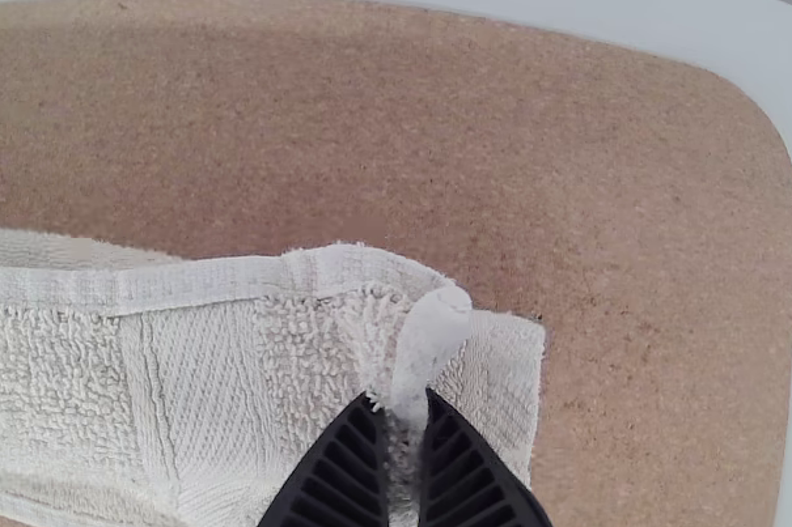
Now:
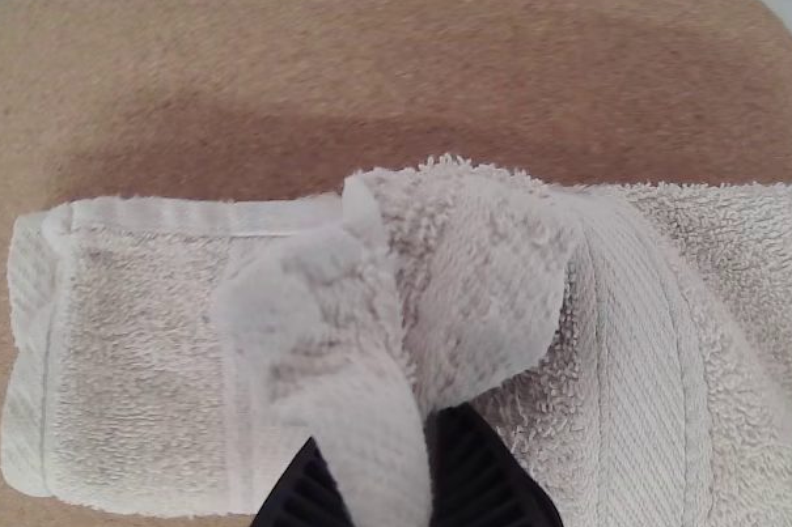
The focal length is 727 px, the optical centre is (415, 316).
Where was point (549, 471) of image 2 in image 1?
hidden
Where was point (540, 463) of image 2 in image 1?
hidden
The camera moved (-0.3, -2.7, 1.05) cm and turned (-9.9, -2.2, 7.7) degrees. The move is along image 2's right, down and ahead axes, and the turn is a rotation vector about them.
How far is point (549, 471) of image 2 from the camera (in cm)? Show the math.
Same point in image 1: hidden, so can't triangulate
Estimated depth: about 16.1 cm
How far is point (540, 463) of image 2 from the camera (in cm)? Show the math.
Same point in image 1: hidden, so can't triangulate
Estimated depth: about 16.2 cm
